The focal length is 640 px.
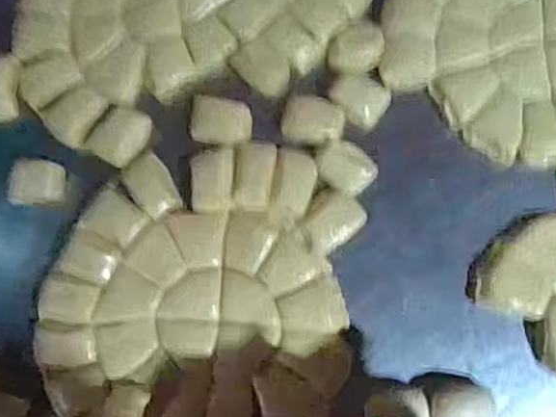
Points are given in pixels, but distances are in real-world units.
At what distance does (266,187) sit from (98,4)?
0.184 m

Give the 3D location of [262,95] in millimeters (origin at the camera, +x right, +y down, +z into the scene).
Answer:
(-11, -83, 471)

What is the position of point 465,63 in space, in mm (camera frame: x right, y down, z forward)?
(138, -107, 470)

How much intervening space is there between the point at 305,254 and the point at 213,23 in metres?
0.184

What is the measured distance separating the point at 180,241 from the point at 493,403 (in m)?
0.245

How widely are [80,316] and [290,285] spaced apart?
0.483ft

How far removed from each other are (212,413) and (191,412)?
0.048 ft

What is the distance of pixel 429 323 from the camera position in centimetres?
45.4

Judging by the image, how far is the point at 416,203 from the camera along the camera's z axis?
46.4cm

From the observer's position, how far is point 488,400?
1.444 feet

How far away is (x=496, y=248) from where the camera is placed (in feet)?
1.503

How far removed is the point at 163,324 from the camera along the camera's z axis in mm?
441

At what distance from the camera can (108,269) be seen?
0.448 meters

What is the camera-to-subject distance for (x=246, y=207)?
1.491 feet

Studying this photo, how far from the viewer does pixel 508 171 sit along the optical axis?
1.518ft

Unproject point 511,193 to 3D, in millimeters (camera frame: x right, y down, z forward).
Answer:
(168, -11, 461)

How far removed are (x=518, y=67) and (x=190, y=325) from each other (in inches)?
11.86

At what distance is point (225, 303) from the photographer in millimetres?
443
